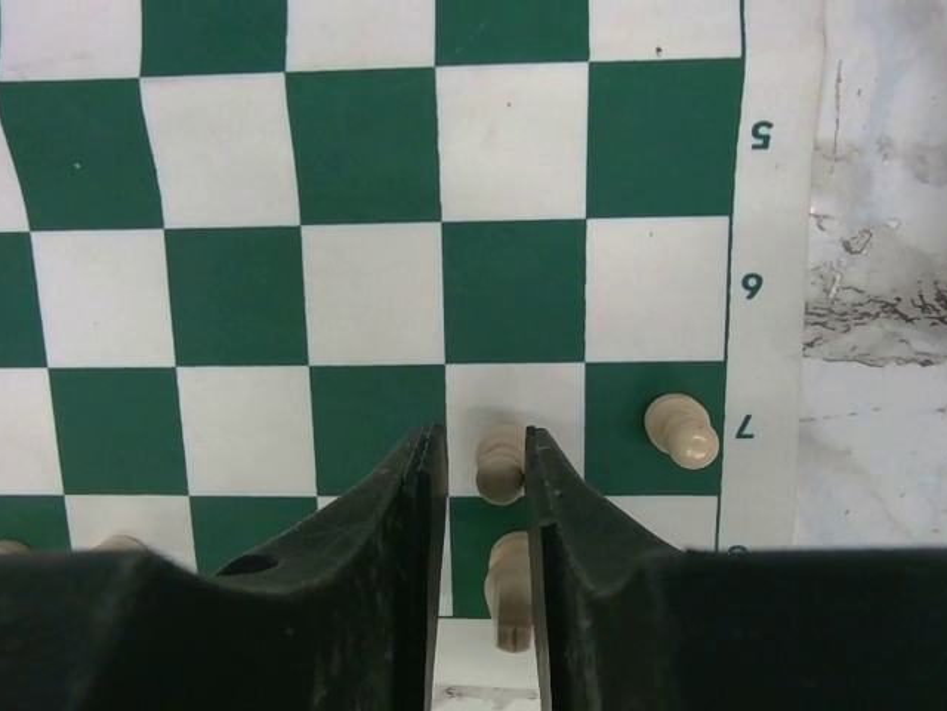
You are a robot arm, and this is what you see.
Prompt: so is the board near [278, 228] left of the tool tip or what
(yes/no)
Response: yes

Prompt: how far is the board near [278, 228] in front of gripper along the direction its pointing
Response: 5.2 cm ahead.

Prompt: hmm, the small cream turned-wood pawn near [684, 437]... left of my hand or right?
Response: Right, I think.

